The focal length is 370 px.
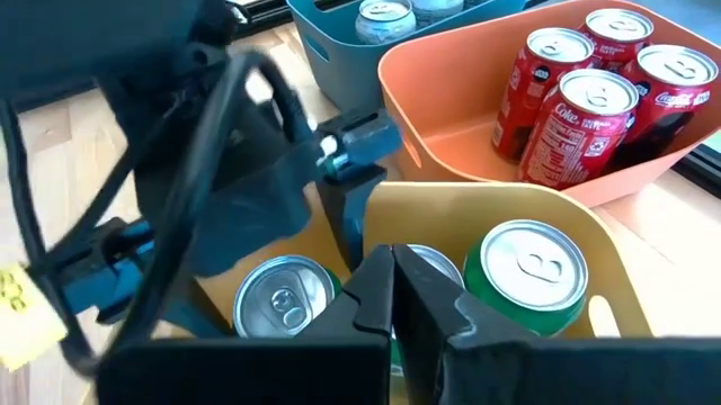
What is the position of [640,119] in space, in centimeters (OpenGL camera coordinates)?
(22.9, 6.9, -29.6)

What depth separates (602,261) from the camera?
21.6 centimetres

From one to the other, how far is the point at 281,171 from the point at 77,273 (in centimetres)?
9.9

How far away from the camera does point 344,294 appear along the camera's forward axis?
0.240 ft

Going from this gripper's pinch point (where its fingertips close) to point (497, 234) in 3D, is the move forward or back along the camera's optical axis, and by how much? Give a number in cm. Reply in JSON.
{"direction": "forward", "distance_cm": 9.9}

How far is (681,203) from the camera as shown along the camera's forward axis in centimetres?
35.9

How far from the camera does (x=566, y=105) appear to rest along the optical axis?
0.892 feet

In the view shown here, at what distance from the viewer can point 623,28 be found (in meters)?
0.32

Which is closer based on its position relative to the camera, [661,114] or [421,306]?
[421,306]

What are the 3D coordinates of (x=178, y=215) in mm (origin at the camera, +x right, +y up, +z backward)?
(-55, -4, -110)

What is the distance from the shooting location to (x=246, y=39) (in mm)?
614

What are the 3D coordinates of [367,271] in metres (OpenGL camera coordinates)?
(0.002, -0.016, -0.085)

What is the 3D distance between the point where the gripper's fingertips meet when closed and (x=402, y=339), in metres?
0.02

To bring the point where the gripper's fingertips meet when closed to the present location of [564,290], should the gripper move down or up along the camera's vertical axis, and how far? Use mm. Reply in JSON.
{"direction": "down", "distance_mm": 27}

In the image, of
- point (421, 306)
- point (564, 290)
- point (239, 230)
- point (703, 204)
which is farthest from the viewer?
point (703, 204)

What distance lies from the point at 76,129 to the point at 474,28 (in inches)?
20.80

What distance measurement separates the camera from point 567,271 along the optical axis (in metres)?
0.19

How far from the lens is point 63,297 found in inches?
5.58

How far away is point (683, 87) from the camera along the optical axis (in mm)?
273

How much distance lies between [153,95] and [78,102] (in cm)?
53.2

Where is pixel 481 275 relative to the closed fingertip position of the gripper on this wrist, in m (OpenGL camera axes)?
(0.055, -0.021, -0.089)

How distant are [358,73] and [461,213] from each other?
205mm

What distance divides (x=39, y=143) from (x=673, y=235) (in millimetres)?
746

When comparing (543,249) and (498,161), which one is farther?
(498,161)

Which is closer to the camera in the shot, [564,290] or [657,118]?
[564,290]

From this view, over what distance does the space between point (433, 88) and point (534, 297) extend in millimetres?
257

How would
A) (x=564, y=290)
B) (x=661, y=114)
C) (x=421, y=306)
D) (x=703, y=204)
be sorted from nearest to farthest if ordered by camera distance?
(x=421, y=306)
(x=564, y=290)
(x=661, y=114)
(x=703, y=204)
